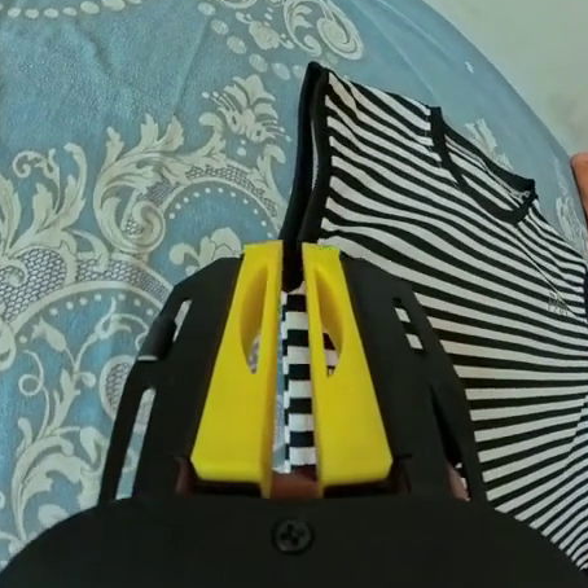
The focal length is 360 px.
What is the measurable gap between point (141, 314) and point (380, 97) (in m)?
0.313

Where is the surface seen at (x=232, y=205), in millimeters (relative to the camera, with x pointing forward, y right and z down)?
(232, -41, -58)

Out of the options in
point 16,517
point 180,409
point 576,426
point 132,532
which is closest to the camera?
point 132,532

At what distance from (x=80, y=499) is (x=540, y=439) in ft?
1.530

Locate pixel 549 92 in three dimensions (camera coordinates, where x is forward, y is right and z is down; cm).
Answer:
(68.0, 64.1, -48.3)

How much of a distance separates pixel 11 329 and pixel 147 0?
0.905 ft

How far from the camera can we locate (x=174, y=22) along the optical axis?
0.778ft

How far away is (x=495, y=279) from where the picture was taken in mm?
385

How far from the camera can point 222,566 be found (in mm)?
46

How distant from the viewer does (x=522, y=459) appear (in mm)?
339

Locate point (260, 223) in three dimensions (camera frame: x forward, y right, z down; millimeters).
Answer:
(241, -22, -47)

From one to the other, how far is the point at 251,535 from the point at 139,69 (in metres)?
0.275

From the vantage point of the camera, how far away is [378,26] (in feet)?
1.321

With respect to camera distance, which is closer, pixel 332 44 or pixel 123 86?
pixel 123 86

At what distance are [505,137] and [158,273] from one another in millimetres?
625

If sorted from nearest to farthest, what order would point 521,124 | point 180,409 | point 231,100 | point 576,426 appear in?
1. point 180,409
2. point 231,100
3. point 576,426
4. point 521,124

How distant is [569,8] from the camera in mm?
464

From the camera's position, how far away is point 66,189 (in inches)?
6.89

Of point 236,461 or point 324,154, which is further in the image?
point 324,154

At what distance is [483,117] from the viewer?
50.8cm

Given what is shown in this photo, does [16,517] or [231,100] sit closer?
[16,517]

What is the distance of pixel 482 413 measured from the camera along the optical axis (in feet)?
1.037

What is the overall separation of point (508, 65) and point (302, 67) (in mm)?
662
